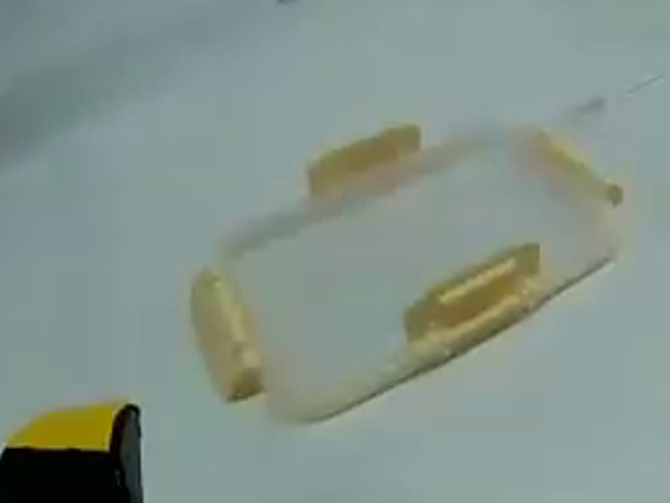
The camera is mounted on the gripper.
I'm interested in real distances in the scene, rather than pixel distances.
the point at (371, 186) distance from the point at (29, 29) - 24 inches.
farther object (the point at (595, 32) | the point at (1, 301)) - The point at (595, 32).
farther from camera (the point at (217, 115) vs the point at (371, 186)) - The point at (217, 115).
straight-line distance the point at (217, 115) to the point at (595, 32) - 11 inches.
